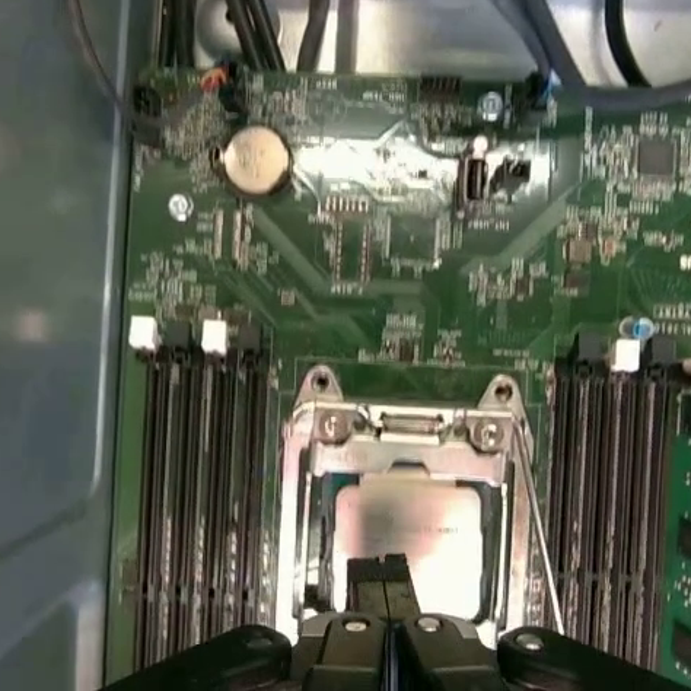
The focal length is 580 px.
To place the green circuit board near column 422, row 290 at the chip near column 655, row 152, the robot would have to move it horizontally to the right in the image.
Sliding the green circuit board near column 422, row 290 over to the chip would move it in the image in this vertical direction: up.
